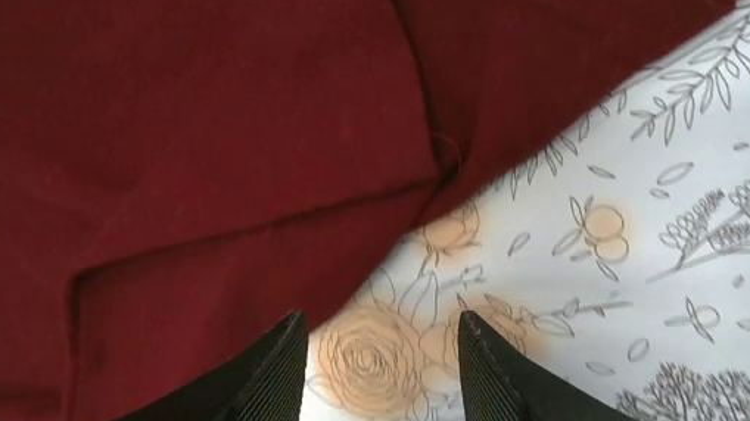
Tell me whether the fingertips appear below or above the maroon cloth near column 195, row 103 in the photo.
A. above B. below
B
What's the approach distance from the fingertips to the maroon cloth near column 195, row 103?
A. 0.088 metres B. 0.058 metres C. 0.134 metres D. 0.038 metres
A
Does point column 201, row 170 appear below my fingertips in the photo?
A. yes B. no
B
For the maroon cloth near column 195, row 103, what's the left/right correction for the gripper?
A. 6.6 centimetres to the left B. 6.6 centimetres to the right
A
